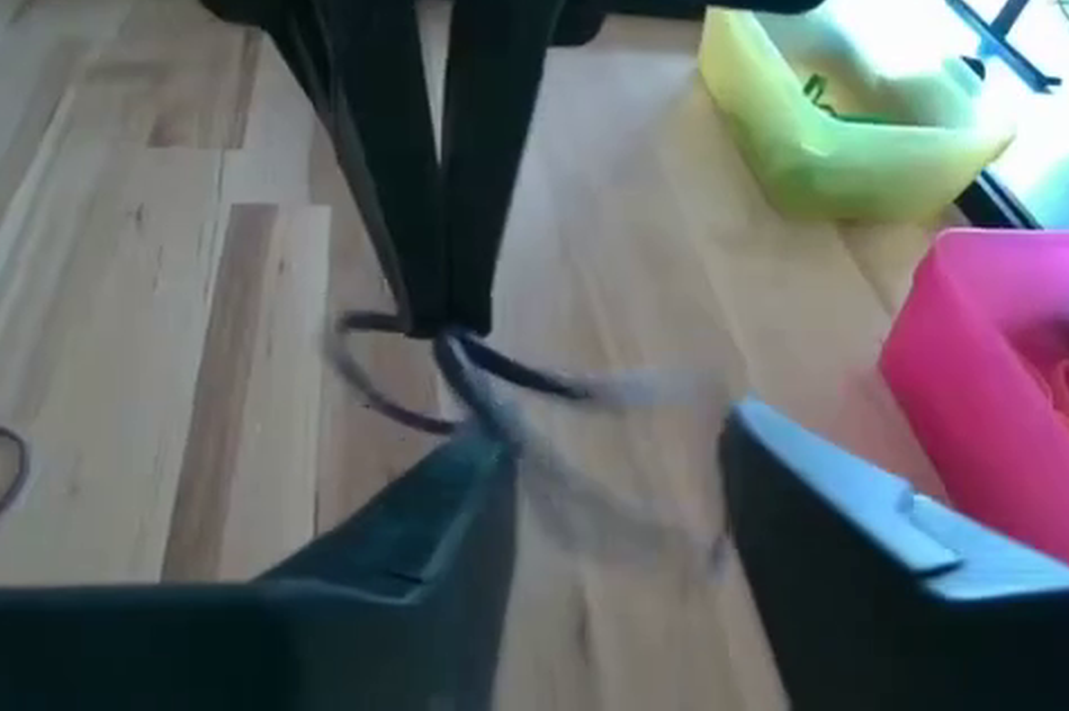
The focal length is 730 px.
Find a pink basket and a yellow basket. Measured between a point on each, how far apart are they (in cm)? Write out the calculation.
Pink basket: pixel (1040, 295), depth: about 34.2 cm
Yellow basket: pixel (872, 136), depth: about 35.8 cm
Gap in the image plane: about 10.8 cm
Depth gap = 35.8 - 34.2 = 1.6 cm
Total distance = sqrt(gap in the image plane^2 + depth gap^2) = sqrt(10.8^2 + 1.6^2) = 10.9 cm
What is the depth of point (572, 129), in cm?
42.3
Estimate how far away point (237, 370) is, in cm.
27.5
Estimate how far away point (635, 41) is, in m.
0.512
